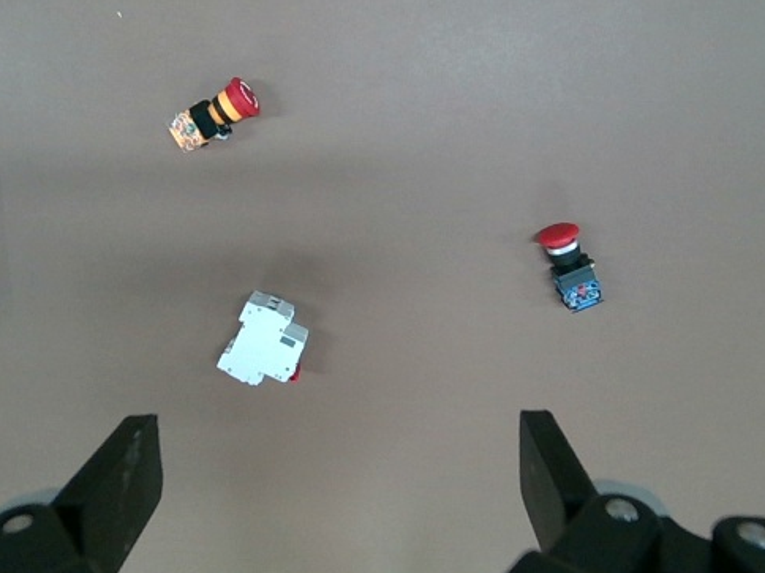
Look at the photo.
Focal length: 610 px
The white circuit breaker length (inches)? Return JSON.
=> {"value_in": 3.3}
